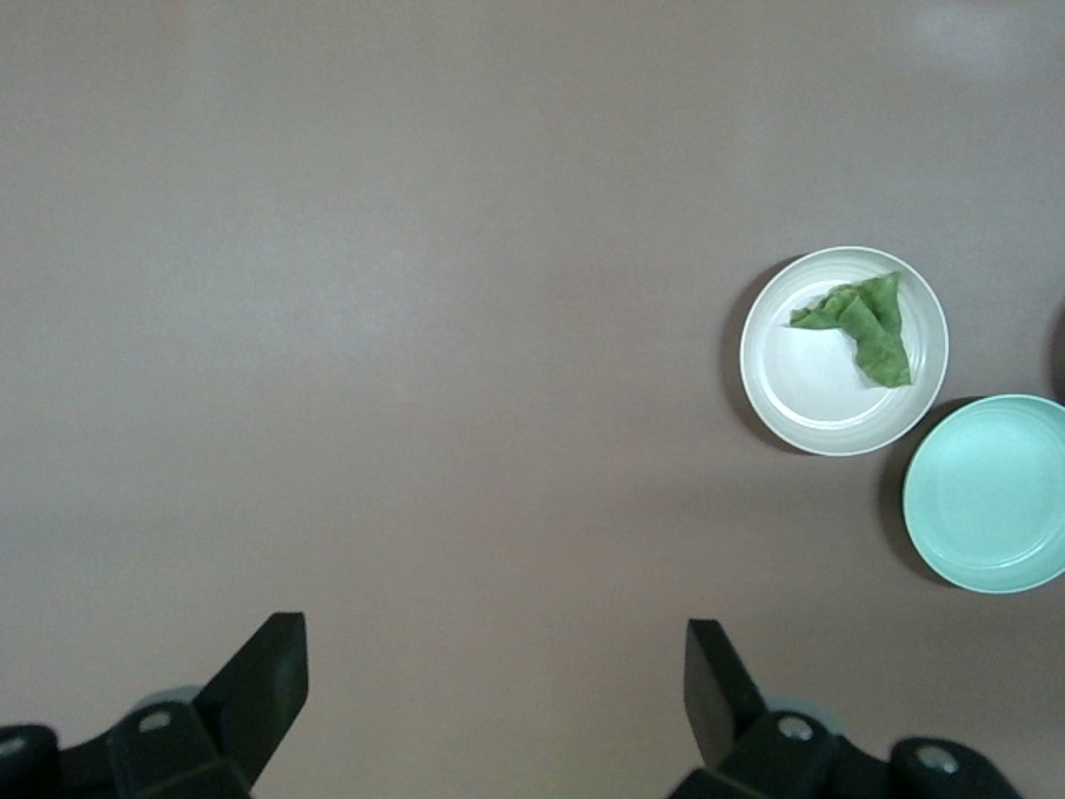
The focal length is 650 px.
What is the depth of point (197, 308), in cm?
62.9
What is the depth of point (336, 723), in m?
0.675
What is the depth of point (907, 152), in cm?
61.2
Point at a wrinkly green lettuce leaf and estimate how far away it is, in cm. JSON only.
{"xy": [859, 308], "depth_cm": 59.6}
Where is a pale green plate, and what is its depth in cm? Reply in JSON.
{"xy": [985, 475], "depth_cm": 63.4}
